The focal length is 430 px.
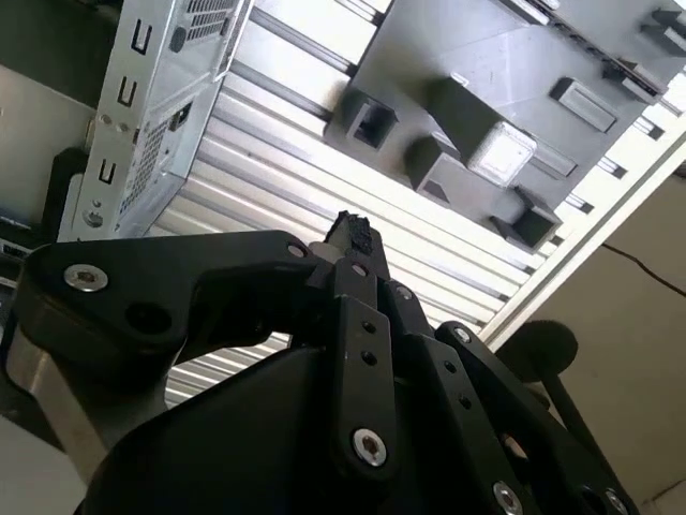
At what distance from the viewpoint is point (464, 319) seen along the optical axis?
1.522ft

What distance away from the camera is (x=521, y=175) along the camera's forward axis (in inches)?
14.32

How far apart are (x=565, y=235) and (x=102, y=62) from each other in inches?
15.65

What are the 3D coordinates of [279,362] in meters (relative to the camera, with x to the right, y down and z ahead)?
(-0.012, 0.020, 0.080)

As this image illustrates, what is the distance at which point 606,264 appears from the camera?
4.609ft

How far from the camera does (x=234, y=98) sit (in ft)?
1.09

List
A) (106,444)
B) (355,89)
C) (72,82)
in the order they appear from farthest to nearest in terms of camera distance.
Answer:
1. (355,89)
2. (72,82)
3. (106,444)

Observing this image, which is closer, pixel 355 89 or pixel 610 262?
pixel 355 89

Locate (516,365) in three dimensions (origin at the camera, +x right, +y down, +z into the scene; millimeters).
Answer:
(661, 412, 1601)

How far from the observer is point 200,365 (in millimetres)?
477

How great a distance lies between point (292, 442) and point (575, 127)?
363 millimetres

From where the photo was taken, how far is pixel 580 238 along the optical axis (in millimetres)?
410

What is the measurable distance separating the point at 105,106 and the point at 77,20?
143 mm

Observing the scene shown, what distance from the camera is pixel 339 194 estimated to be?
1.239 ft

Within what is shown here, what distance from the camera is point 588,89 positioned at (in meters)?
0.32

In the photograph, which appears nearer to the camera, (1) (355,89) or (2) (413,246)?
(1) (355,89)

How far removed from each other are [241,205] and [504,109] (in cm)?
23.4

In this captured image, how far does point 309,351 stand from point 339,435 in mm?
27

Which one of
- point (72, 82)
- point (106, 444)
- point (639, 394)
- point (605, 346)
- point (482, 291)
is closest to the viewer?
point (106, 444)

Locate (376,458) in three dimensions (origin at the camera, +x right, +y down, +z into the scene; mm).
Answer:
(5, 29, 61)

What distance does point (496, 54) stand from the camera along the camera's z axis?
0.31m

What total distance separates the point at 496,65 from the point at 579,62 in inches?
2.43

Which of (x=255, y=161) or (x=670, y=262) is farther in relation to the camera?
(x=670, y=262)
